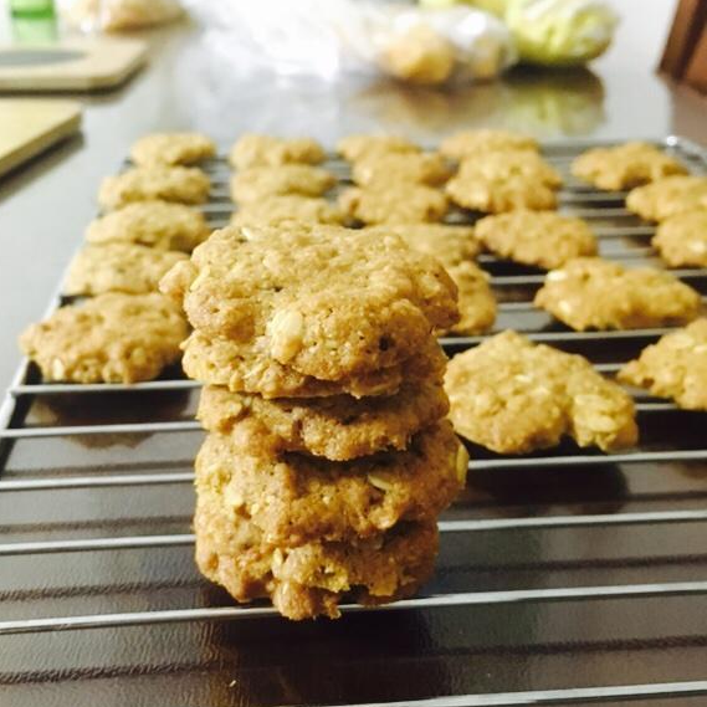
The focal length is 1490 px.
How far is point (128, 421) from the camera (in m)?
0.361
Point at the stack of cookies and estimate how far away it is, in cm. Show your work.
Location: (318, 413)
Edges: (303, 226), (333, 614)
Size in the image = √((333 − 303)² + (614 − 226)²) = 389 px
Actual size ≈ 7.8 cm
Distance from the camera = focal length × actual size ÷ size in the image = 1490 × 7.8 ÷ 389 = 29.9 cm
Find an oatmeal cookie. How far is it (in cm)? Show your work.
Location: (317, 295)
Edges: (163, 280), (456, 310)
Size in the image = √((456 − 163)² + (310 − 280)²) = 295 px
Actual size ≈ 5.9 cm
Distance from the camera = focal length × actual size ÷ size in the image = 1490 × 5.9 ÷ 295 = 29.8 cm
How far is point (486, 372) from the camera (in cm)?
36.4
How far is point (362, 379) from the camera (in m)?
0.290
